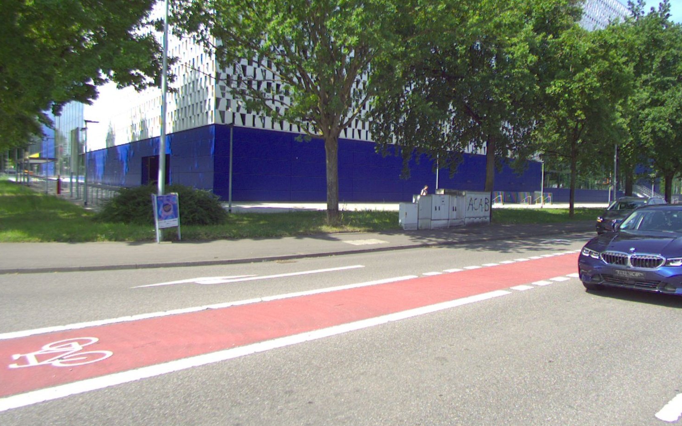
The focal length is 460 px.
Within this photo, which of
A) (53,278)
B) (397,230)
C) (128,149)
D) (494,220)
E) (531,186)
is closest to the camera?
(53,278)

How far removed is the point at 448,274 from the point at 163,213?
25.9 feet

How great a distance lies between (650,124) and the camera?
31.9 m

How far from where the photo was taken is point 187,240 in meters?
13.2

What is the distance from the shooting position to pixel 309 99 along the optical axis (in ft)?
49.1

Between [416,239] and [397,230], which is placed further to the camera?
[397,230]

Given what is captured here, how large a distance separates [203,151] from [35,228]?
56.2ft

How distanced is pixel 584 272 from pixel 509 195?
147ft

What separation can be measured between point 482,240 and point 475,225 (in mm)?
4964

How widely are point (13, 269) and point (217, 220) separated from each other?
328 inches

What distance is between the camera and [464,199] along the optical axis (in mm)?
20871

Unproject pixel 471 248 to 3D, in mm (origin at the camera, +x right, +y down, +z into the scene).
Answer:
(3985, 1037, 13882)

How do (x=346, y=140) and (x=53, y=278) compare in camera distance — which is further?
(x=346, y=140)

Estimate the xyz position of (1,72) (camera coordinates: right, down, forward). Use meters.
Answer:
(-10.77, -4.31, 14.74)

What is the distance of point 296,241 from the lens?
13889mm

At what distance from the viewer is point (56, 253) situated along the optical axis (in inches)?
409

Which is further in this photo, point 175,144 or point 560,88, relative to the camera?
point 175,144

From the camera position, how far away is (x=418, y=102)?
17.4 meters

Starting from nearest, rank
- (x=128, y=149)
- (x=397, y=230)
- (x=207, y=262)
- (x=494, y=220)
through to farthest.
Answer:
(x=207, y=262) < (x=397, y=230) < (x=494, y=220) < (x=128, y=149)

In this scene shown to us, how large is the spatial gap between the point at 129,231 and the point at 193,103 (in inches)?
758

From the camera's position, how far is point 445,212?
66.0ft

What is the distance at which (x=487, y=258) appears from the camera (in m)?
11.6

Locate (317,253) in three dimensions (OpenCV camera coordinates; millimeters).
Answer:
(-609, 1024, 12096)
